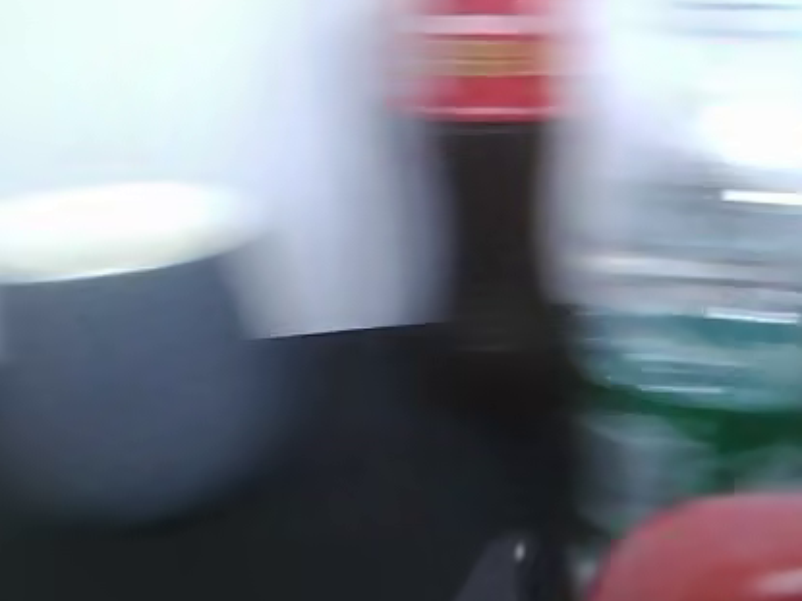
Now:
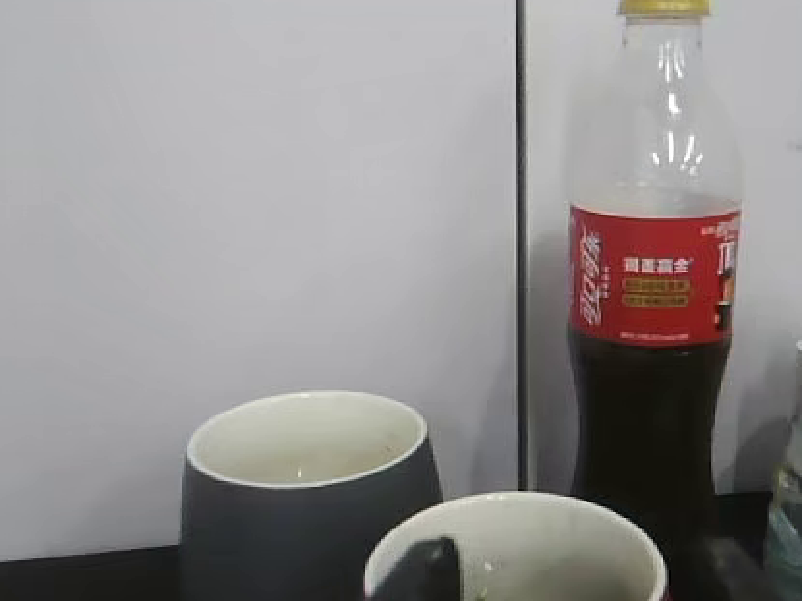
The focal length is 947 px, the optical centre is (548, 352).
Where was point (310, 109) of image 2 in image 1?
out of view
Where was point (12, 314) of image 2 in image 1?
out of view
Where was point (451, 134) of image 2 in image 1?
out of view
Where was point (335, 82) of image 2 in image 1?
out of view
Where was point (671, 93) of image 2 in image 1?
out of view
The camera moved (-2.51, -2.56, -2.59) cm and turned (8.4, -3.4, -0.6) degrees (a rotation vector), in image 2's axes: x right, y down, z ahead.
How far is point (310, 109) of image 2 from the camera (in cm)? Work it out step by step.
Match in image 1: out of view, so can't triangulate
Depth ≈ 38.5 cm
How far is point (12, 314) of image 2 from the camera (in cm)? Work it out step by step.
Match in image 1: out of view, so can't triangulate
Depth ≈ 38.7 cm
